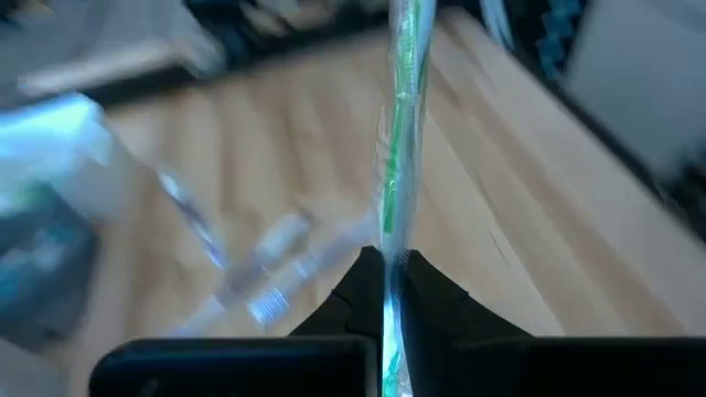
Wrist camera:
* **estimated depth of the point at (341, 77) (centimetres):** 50.7
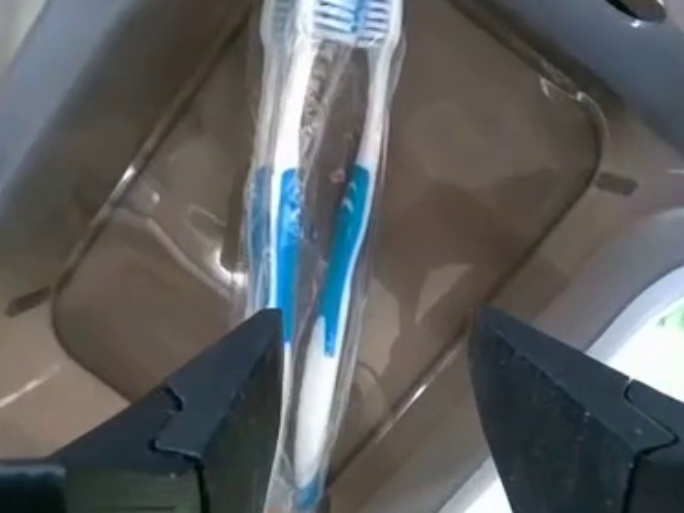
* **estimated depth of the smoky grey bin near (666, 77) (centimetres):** 13.5
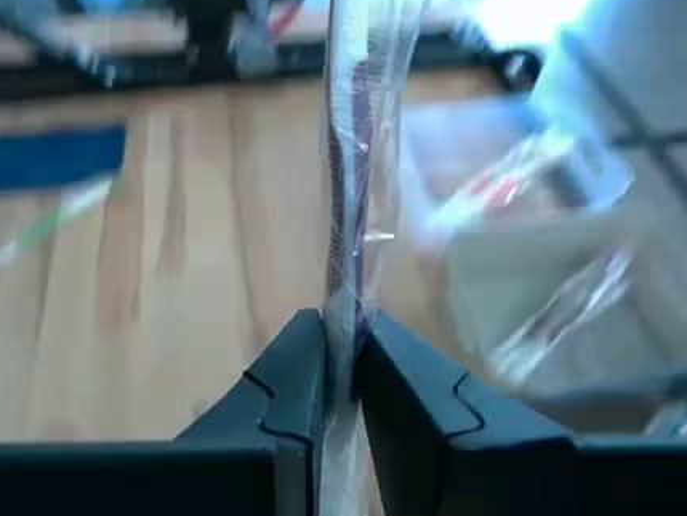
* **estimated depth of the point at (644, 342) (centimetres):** 46.8
